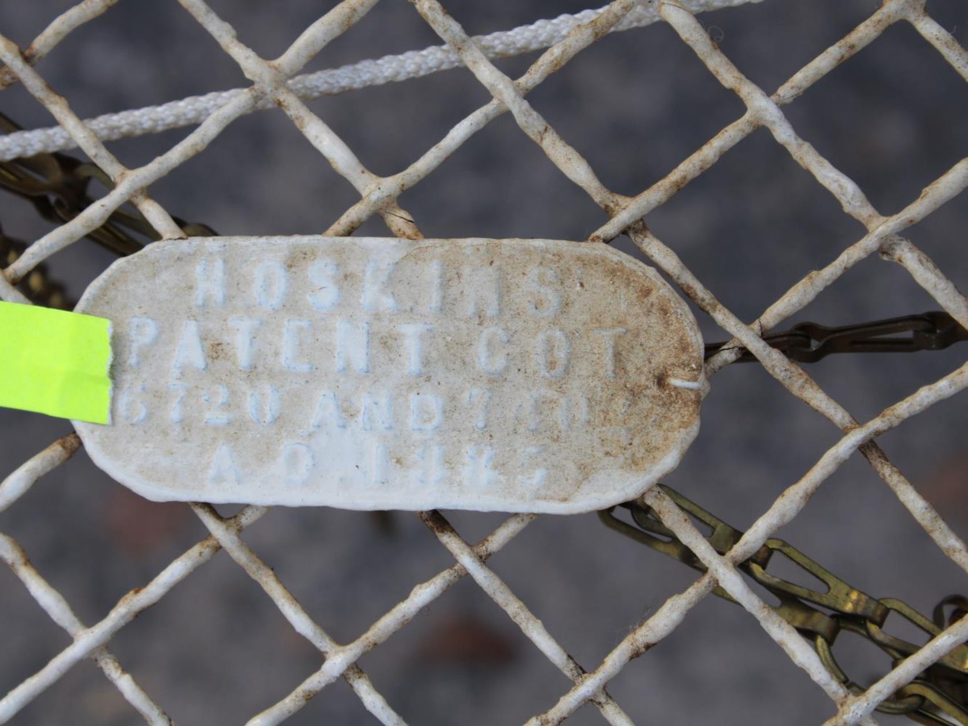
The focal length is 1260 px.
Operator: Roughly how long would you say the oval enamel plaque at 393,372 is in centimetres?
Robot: about 8.6 cm
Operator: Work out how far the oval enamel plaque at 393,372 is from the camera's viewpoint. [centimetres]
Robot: about 18.2 cm
